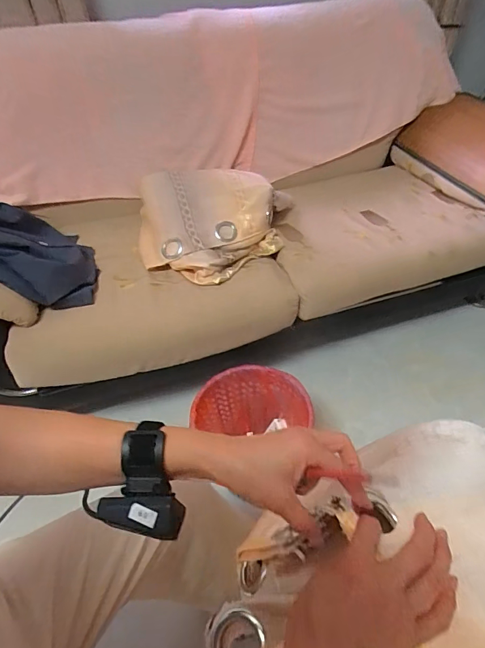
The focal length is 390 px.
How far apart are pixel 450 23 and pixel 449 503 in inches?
80.81

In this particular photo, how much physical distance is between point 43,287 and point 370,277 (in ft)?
2.921

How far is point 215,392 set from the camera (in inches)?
40.46

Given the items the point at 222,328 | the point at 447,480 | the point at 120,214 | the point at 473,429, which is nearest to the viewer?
the point at 447,480

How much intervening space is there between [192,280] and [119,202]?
449mm

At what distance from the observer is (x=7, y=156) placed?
1320 millimetres

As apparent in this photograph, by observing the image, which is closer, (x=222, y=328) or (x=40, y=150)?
(x=222, y=328)

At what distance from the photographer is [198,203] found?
1157mm

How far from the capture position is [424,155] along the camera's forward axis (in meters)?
1.452

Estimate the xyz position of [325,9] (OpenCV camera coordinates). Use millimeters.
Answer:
(282, -1065, 1335)

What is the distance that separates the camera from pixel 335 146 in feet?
4.864

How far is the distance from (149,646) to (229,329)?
0.702 meters

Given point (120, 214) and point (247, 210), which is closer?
point (247, 210)

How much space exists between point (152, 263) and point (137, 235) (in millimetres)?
154

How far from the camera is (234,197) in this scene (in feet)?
3.814

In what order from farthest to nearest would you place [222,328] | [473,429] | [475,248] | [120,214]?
[120,214], [475,248], [222,328], [473,429]

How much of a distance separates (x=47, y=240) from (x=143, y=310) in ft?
1.147

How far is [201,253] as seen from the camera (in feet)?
3.633

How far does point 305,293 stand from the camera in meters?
1.108

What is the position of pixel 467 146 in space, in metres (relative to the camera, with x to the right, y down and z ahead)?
(0.786, -0.620, 1.372)

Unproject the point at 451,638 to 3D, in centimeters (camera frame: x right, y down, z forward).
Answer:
(16.0, 24.0, 30.1)

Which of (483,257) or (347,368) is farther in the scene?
(347,368)
